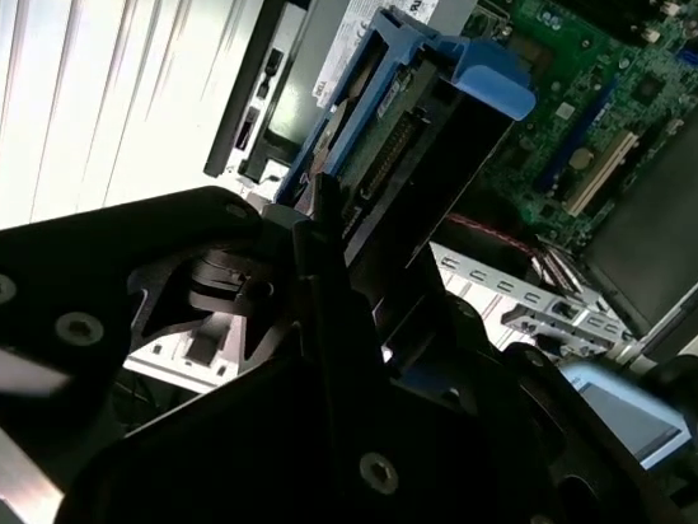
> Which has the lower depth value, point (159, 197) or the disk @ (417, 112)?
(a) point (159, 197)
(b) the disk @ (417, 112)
a
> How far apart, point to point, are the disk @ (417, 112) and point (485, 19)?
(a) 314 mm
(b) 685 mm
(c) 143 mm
a
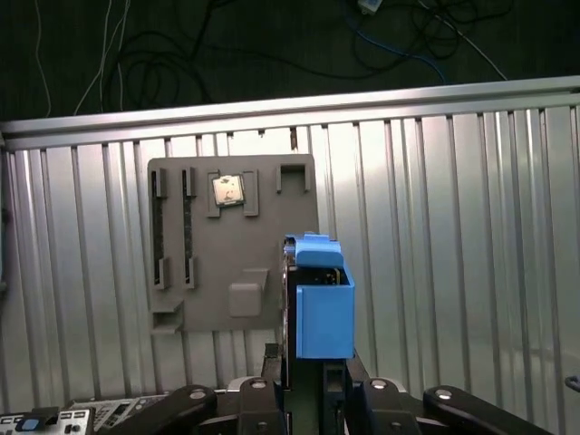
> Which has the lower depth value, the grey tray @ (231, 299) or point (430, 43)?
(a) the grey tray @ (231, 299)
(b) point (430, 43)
a
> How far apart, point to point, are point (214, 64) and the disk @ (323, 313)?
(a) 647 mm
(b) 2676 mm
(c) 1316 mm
c
